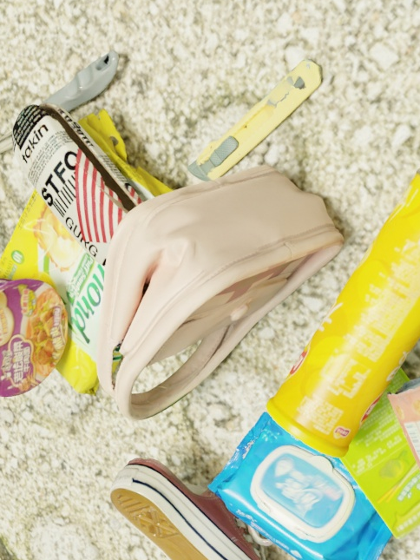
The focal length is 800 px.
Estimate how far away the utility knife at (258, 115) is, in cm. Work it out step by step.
Edge pixels: (196, 178), (320, 67)
Real span across the line of sight ≈ 14.2 cm
Span in the image = √((320 - 196)² + (178 - 67)²) = 166 px
Depth = focal length · real span / span in the image = 800 · 14.2 / 166 = 68.4 cm
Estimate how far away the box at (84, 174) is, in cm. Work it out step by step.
Edge pixels: (19, 114), (118, 226)
Real span across the line of sight ≈ 12.7 cm
Span in the image = √((118 - 19)² + (226 - 114)²) = 149 px
Depth = focal length · real span / span in the image = 800 · 12.7 / 149 = 68.2 cm
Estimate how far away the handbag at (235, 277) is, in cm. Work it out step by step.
Edge pixels: (108, 394), (317, 195)
Real span across the line of sight ≈ 23.8 cm
Span in the image = √((317 - 108)² + (394 - 195)²) = 289 px
Depth = focal length · real span / span in the image = 800 · 23.8 / 289 = 65.9 cm
